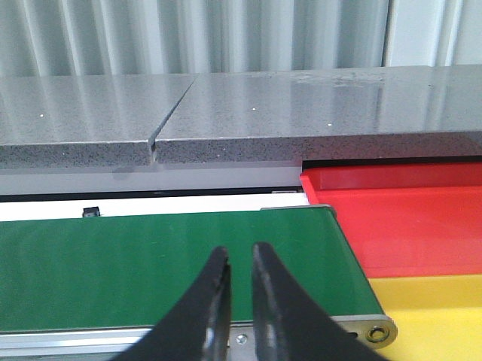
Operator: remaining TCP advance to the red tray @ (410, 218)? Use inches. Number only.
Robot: 12.7
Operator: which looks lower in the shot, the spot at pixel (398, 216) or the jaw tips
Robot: the jaw tips
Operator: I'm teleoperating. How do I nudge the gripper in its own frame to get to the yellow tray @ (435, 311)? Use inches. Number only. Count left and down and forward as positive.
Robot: [-6.8, 6.4, 6.6]
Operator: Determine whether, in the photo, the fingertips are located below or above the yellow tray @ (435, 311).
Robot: above
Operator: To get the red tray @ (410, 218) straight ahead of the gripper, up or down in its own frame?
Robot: down
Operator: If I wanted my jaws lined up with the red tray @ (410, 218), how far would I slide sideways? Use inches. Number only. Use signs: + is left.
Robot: -8.6
